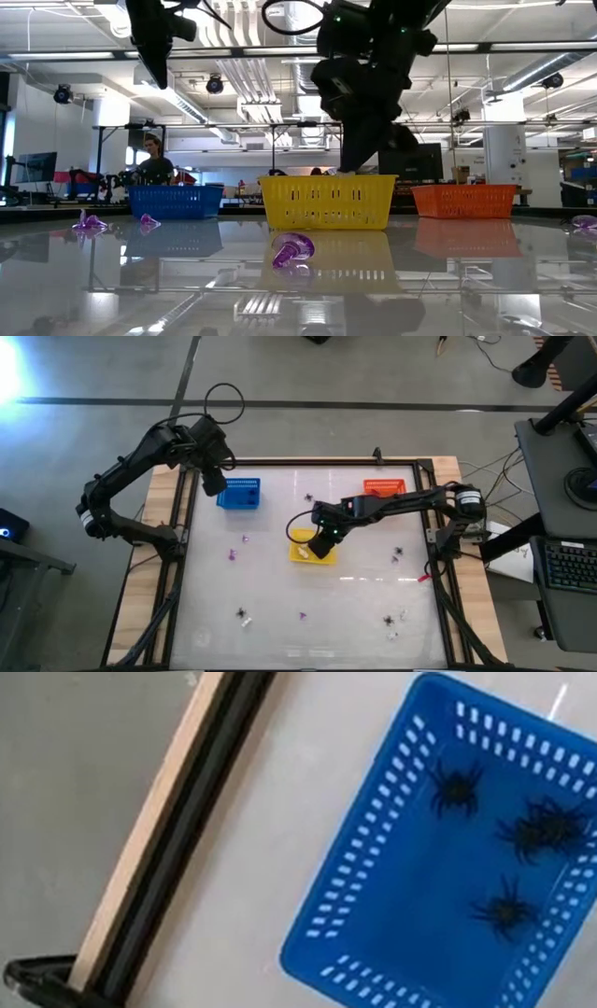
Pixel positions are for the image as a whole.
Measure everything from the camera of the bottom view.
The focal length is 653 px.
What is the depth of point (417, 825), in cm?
34.3
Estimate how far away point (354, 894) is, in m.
0.345
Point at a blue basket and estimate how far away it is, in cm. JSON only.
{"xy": [467, 876], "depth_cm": 33.8}
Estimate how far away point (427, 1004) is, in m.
0.334
